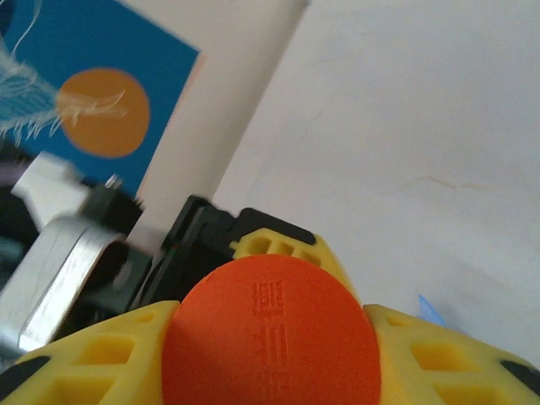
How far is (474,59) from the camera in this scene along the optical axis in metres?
0.350

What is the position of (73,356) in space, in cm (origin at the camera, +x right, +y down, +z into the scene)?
(-3.7, 3.0, 6.3)

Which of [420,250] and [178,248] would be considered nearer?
[178,248]

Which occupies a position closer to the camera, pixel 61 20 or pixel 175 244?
pixel 175 244

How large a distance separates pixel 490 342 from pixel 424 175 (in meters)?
0.167

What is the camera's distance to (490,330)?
0.884 ft

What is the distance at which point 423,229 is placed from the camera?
337 millimetres

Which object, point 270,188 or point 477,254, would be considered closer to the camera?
point 477,254

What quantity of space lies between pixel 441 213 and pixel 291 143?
28.0 cm

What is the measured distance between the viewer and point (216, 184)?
763 mm

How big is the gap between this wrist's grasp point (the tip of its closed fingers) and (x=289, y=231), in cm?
6.4

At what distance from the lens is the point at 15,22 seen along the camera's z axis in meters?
0.503

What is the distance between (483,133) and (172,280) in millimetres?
320

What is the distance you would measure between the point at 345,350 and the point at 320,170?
0.421 m

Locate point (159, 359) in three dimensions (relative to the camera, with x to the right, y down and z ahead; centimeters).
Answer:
(-2.1, 3.1, 6.5)

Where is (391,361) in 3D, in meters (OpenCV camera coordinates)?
(0.024, 0.031, 0.063)

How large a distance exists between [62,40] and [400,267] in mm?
612

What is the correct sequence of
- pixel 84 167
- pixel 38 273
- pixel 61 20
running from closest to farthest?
pixel 38 273, pixel 61 20, pixel 84 167

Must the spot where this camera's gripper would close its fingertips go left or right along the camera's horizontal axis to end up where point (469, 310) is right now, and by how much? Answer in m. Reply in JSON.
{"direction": "right", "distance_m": 0.173}

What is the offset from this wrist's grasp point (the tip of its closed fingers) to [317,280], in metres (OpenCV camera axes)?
(0.010, -0.016, -0.018)

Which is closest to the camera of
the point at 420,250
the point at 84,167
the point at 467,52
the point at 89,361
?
the point at 89,361

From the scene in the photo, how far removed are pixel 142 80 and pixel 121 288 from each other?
23.24 inches

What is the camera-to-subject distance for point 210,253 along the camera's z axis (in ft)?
0.538

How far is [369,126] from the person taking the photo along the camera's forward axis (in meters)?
0.432

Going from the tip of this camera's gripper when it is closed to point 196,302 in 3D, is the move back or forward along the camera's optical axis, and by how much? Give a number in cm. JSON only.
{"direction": "back", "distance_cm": 1.9}

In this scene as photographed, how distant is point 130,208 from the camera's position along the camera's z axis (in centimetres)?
12.9

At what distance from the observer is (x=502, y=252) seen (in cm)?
28.0
